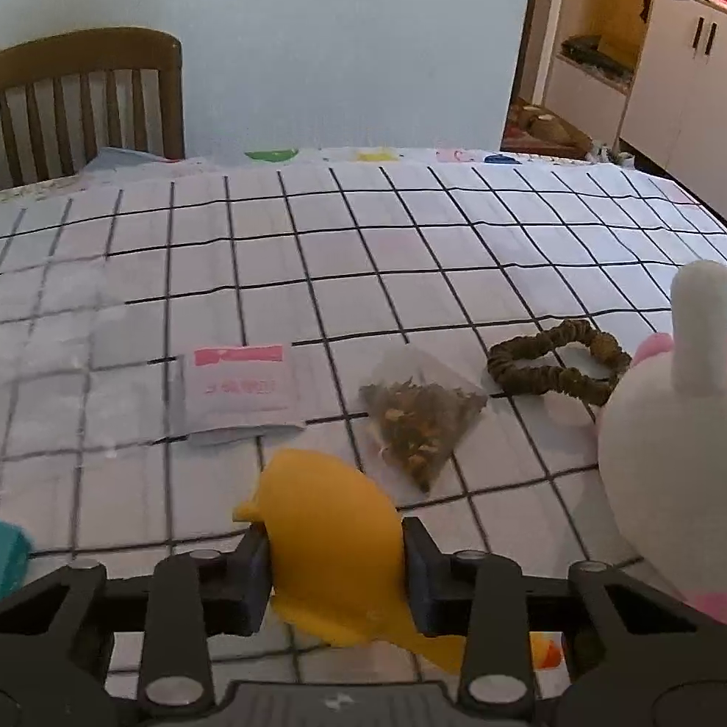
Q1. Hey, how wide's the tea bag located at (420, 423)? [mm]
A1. 45

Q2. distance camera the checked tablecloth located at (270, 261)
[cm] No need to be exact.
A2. 30

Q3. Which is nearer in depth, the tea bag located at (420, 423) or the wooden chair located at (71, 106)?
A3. tea bag

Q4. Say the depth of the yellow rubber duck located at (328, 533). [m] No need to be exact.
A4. 0.13

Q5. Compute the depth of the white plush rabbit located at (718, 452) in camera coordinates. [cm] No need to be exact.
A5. 14

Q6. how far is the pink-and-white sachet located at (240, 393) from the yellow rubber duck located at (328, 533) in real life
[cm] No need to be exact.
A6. 11

